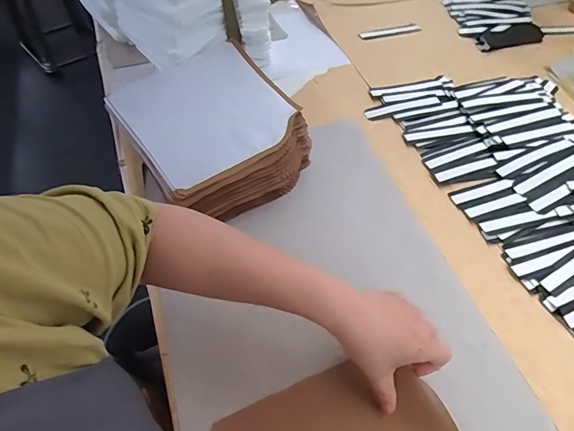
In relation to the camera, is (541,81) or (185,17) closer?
(185,17)

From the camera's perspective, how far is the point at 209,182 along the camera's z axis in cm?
47.5

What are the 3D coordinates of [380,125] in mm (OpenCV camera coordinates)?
(164, -158, 676)

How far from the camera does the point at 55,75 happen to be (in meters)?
1.878

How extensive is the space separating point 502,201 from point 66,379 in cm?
57.4

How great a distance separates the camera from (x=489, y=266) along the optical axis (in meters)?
0.505

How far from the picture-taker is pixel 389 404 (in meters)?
0.378

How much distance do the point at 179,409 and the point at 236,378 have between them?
0.064 metres

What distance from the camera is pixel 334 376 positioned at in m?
0.414

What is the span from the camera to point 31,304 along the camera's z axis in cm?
23.6

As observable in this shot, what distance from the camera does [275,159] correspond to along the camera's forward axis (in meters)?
0.518

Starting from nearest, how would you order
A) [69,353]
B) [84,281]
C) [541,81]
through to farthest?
[69,353] → [84,281] → [541,81]

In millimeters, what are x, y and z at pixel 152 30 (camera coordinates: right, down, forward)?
(-212, -293, 610)

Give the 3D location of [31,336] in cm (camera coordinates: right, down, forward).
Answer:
(-14.7, 7.0, 22.1)

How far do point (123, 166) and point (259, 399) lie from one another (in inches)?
16.28

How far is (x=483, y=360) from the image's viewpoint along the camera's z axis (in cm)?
41.6

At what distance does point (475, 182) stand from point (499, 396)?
315 millimetres

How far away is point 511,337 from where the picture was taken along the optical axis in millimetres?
449

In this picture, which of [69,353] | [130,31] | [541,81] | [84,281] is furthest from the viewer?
[541,81]

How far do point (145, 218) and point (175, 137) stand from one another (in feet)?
0.804

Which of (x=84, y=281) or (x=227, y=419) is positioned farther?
(x=227, y=419)

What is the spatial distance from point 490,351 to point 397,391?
0.119 m

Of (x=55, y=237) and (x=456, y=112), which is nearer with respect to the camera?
(x=55, y=237)
